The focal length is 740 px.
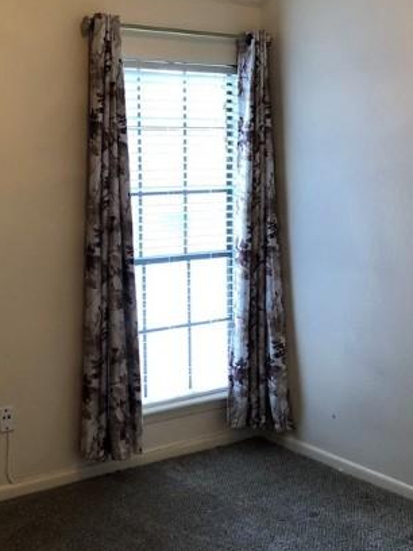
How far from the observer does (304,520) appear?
3.13 m

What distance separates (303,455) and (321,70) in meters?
1.89

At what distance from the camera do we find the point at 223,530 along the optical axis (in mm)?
3054

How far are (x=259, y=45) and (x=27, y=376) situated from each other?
1.96 m

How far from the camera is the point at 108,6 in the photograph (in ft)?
10.9

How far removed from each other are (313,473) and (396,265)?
1077 millimetres

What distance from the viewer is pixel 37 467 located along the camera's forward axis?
3379 millimetres

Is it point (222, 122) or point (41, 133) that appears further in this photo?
point (222, 122)

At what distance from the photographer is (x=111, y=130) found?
10.6 feet

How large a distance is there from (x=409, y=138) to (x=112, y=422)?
1797 mm

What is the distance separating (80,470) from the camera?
3487 millimetres

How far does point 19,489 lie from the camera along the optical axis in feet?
10.9

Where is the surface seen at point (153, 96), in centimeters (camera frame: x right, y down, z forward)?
(-26, -86, 350)

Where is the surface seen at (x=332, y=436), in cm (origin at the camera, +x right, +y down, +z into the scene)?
(60, 77, 367)

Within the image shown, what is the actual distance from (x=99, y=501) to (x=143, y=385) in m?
0.61

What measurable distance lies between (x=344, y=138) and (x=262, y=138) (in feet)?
1.47

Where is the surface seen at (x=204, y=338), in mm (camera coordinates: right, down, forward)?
(-13, 319, 3852)

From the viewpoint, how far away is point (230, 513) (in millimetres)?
3196

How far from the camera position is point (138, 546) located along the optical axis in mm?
2921

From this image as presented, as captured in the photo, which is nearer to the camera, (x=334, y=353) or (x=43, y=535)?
(x=43, y=535)
